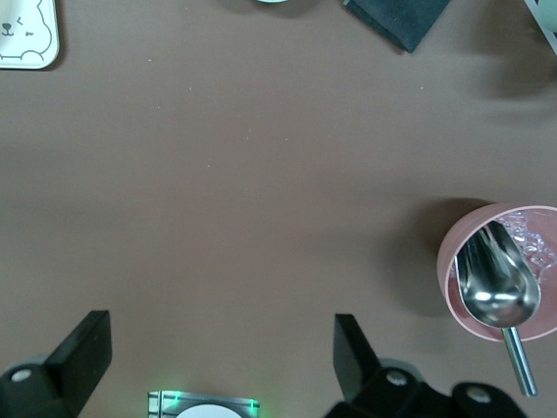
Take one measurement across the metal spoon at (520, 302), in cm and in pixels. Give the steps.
Real size: about 8.1 cm
Edge pixels: (488, 324), (539, 291)
Size in pixels = sqrt((539 - 488)^2 + (324 - 291)^2) = 61 px
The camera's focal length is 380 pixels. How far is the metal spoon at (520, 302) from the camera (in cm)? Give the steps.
Depth = focal length * real size / size in pixels = 380 * 8.1 / 61 = 50.5 cm
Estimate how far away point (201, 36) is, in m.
0.508
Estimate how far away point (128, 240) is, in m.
0.589
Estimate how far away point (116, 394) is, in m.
0.670
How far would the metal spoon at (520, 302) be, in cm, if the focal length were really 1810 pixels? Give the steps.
Depth = focal length * real size / size in pixels = 1810 * 8.1 / 61 = 240.3 cm
